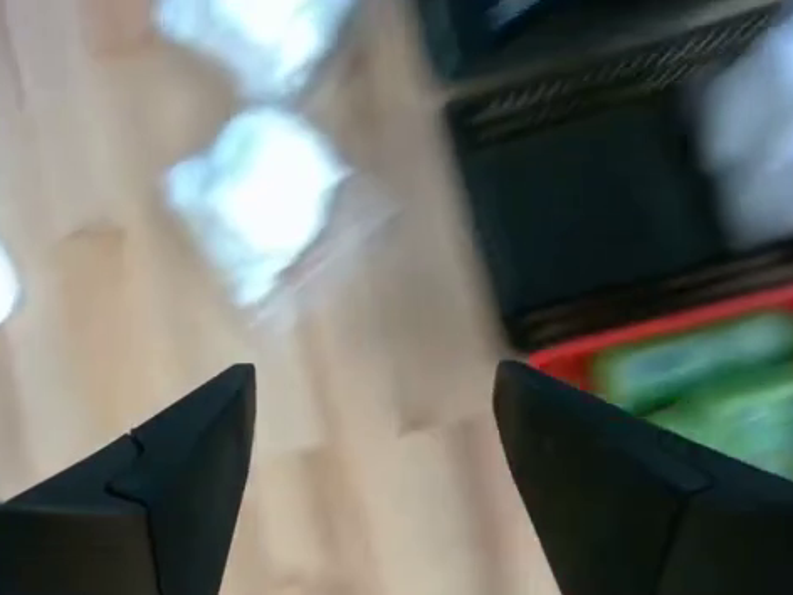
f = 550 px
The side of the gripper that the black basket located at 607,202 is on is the right.
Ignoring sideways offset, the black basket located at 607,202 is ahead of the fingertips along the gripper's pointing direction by 175 millimetres.
